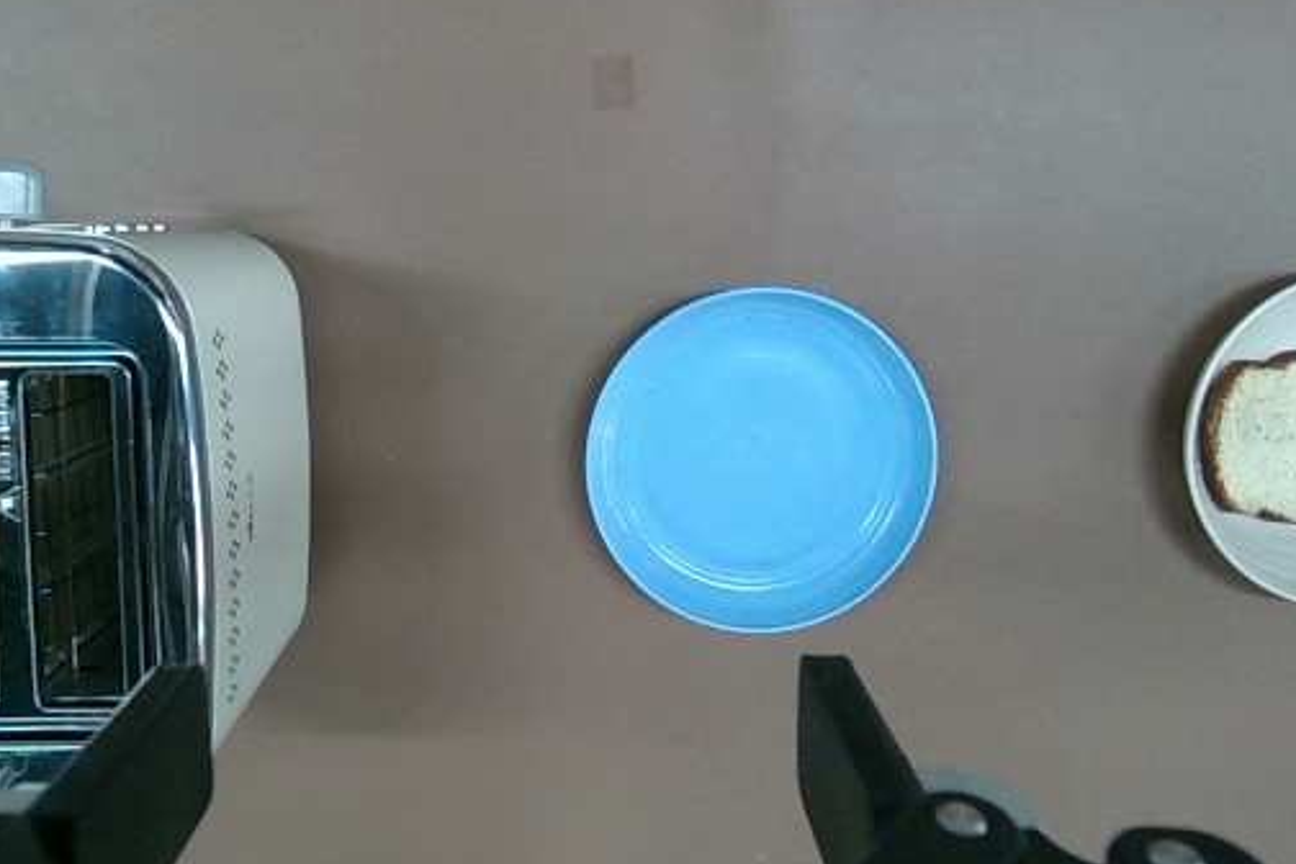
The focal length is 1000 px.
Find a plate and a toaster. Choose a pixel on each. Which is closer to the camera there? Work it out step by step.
Plate: at (762, 430), depth ≈ 57.3 cm
Toaster: at (122, 358), depth ≈ 38.7 cm
Comparison: 38.7 < 57.3
Answer: toaster
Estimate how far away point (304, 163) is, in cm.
56.4
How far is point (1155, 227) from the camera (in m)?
0.572
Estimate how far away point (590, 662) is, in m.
0.591
